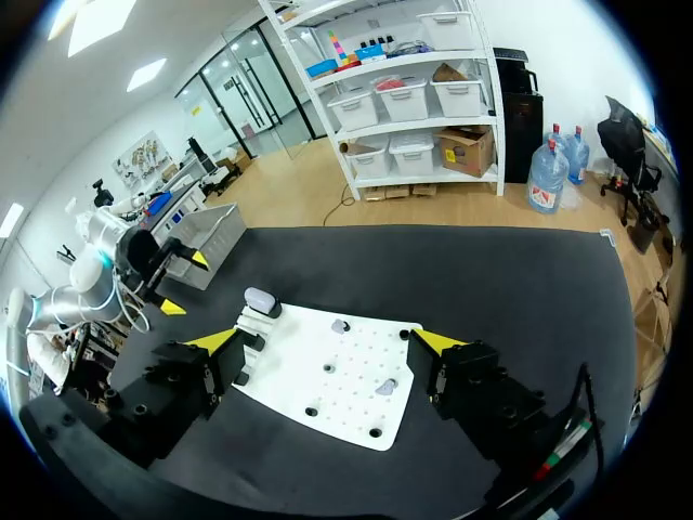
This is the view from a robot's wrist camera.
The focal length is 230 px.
What's the distance to the board at x=347, y=379 from the camera position in cm? -> Depth: 24.1 cm.
how much farther is the point at x=327, y=159 compared to the point at x=437, y=191
(in cm) -> Roughly 106.9 cm.
Work out how far the point at x=339, y=300 is from the board at x=347, y=379. (in cm) -> About 12.3 cm apart.
